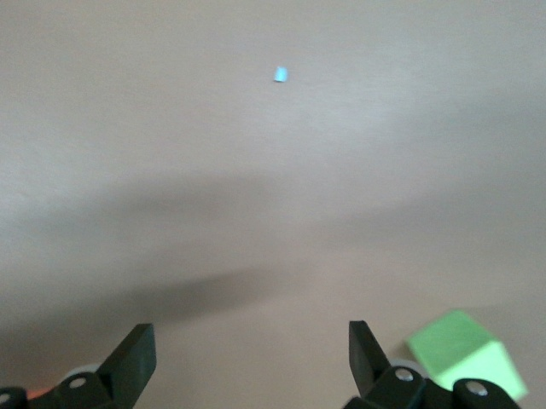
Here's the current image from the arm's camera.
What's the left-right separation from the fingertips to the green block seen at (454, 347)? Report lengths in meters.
right by 0.175 m
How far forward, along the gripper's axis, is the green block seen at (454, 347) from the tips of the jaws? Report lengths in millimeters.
122 mm
